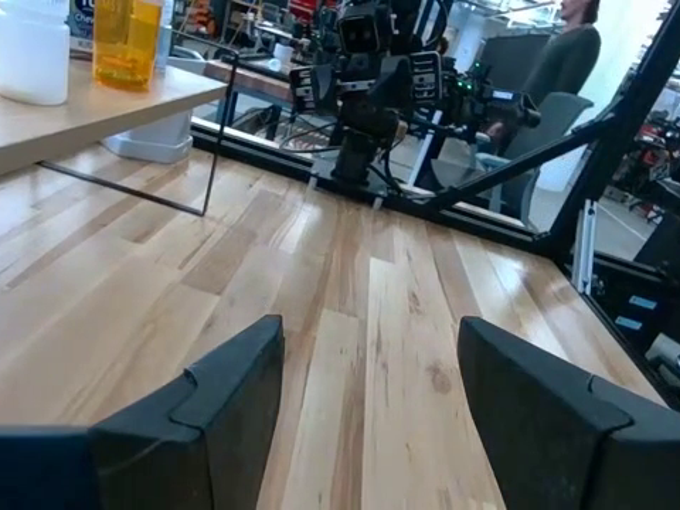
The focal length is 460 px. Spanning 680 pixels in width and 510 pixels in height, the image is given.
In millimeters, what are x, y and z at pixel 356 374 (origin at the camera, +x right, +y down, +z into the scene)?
(13, 93, 357)

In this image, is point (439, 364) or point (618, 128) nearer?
point (439, 364)

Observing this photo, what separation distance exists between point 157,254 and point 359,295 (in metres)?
0.197

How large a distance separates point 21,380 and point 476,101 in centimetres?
50.9

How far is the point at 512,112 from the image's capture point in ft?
1.762

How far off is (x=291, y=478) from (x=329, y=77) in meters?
0.535

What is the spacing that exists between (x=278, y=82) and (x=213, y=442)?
69.80 inches

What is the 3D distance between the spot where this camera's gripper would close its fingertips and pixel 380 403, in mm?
246

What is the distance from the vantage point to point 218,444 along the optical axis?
0.062m

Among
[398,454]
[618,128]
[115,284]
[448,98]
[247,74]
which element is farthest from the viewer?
[247,74]

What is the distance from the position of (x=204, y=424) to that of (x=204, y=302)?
1.101ft

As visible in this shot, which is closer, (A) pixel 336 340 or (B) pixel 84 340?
(B) pixel 84 340

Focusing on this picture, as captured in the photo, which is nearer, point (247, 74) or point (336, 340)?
point (336, 340)

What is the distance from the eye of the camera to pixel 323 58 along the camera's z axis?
2.115ft

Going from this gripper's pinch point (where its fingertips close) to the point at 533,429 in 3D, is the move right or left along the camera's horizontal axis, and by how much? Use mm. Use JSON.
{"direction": "right", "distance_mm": 22}

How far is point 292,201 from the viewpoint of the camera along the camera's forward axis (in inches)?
25.34

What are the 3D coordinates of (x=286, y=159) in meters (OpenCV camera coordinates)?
(-0.089, -0.160, 0.769)

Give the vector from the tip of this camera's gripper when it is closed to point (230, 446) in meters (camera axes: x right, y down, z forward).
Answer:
(-0.026, 0.008, -0.043)

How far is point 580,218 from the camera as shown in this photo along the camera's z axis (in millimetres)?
719

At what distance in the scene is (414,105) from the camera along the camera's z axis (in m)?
0.578

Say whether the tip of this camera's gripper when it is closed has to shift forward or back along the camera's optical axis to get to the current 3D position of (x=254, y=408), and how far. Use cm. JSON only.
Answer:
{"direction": "back", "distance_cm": 3.1}

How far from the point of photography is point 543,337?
0.504m

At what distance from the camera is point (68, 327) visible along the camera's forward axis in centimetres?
30.9

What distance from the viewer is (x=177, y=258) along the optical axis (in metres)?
0.429

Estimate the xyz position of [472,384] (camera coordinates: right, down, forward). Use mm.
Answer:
(28, 27, 97)

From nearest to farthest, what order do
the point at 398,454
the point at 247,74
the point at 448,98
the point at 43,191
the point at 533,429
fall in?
1. the point at 533,429
2. the point at 398,454
3. the point at 43,191
4. the point at 448,98
5. the point at 247,74

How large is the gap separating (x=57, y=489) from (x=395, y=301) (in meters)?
0.454
